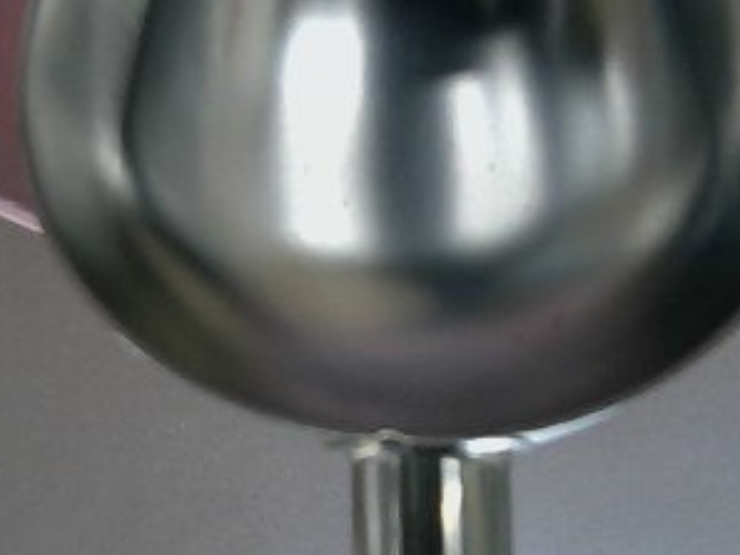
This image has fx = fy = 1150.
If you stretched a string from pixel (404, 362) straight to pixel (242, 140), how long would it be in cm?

About 3 centimetres apart.

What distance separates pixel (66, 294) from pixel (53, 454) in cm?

Around 6 centimetres, point to point.

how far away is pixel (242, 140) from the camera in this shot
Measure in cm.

The camera is 12 centimetres from pixel (242, 140).

